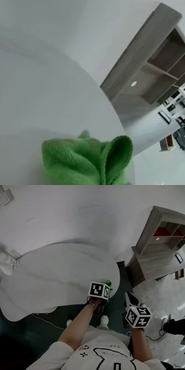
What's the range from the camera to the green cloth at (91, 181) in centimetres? 8.4 cm.
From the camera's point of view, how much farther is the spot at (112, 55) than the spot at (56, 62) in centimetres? 45.8 cm.
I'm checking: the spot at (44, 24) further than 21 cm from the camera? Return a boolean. True
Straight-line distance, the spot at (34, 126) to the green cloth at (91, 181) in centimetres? 8.7 cm.
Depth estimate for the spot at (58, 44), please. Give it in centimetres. 52.4 cm.
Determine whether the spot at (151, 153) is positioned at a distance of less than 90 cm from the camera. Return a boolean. False
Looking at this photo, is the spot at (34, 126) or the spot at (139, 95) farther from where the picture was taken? The spot at (139, 95).
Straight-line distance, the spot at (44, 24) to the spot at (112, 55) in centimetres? 37.4 cm.
